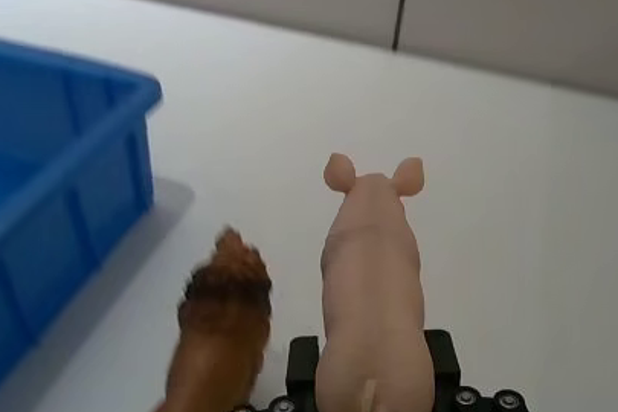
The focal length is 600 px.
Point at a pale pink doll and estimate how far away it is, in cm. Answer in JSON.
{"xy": [370, 296], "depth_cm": 16.2}
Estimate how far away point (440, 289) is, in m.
0.30
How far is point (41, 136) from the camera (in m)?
0.33
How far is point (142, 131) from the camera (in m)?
0.29
